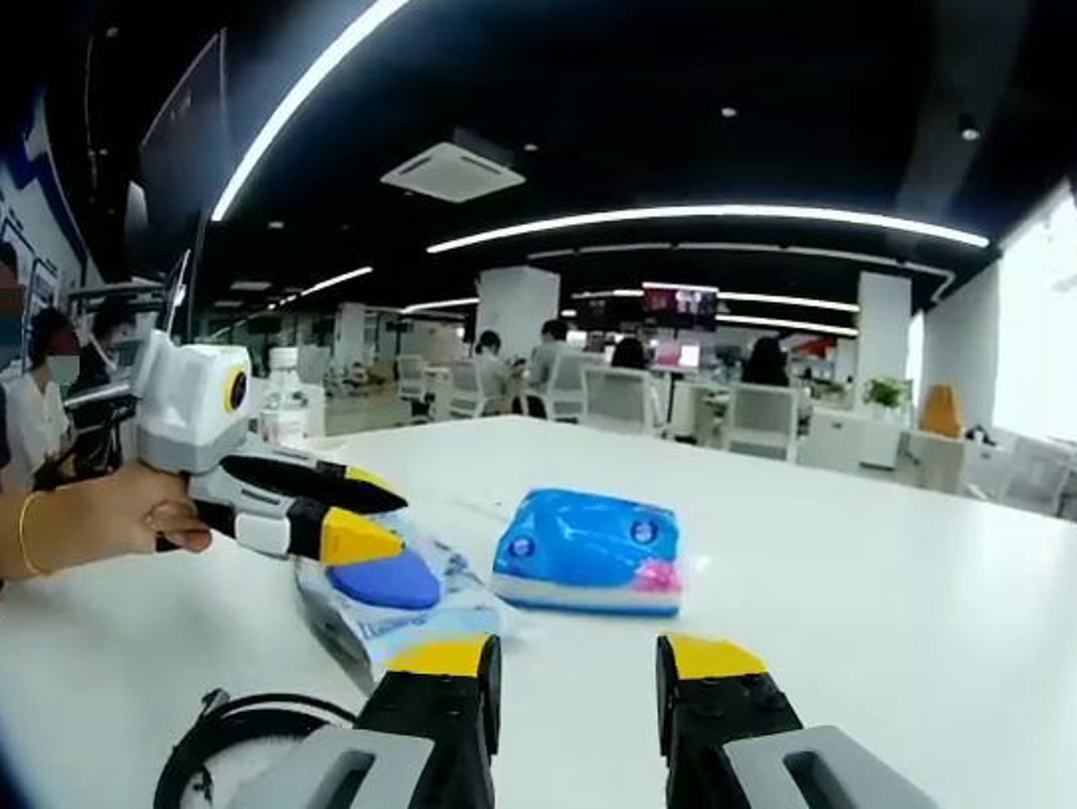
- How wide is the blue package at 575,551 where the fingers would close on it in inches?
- 3.3 inches.
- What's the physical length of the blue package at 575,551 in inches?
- 5.0 inches.
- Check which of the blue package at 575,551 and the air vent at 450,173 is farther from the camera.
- The air vent.
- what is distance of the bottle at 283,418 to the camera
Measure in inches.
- 14.1 inches.
